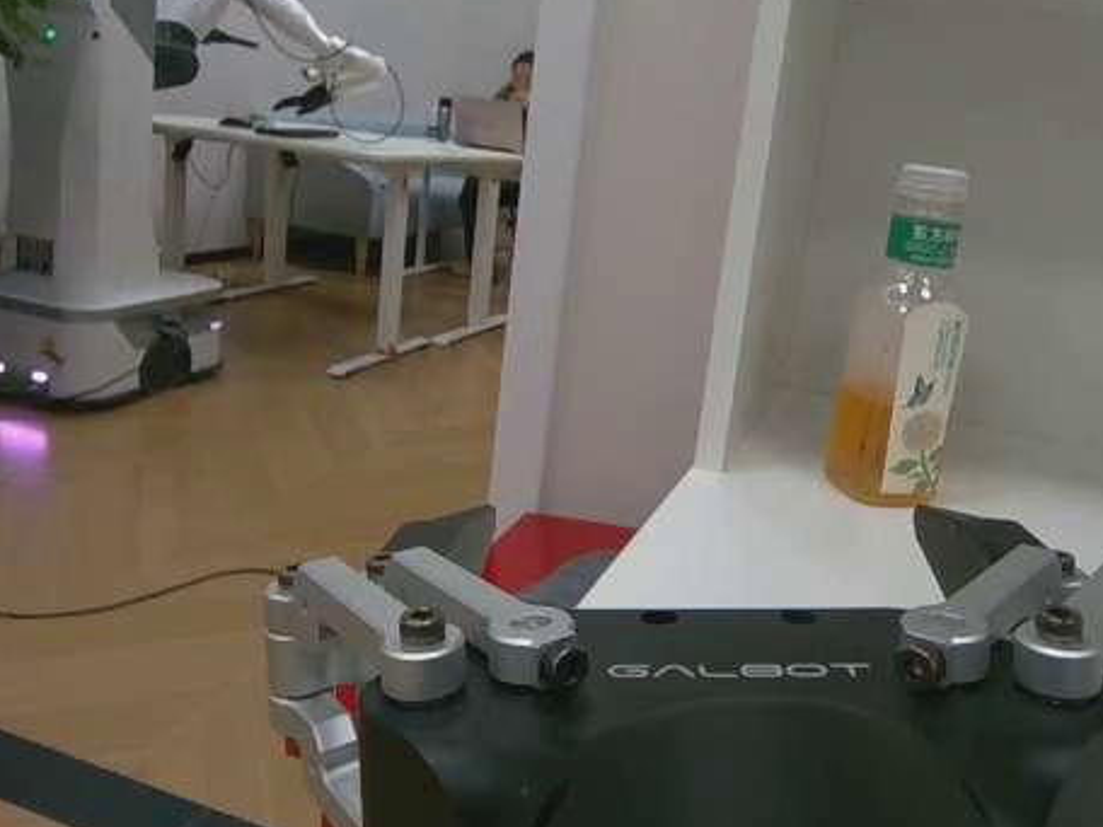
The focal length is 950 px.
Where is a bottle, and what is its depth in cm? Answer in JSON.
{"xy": [910, 330], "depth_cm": 54.7}
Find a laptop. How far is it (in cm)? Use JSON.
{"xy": [487, 124], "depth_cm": 441.1}
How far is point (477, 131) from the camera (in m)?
4.430
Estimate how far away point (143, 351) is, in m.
2.620
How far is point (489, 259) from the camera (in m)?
3.830
